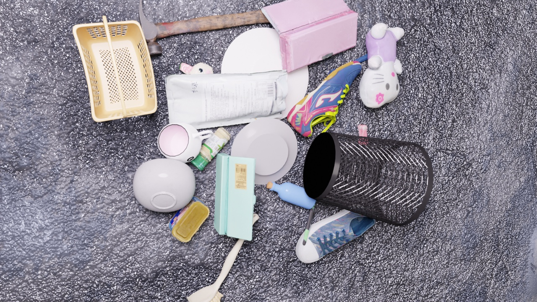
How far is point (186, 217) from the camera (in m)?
0.860
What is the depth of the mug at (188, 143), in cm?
84.8
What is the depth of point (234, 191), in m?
0.853
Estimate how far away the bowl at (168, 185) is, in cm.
82.7
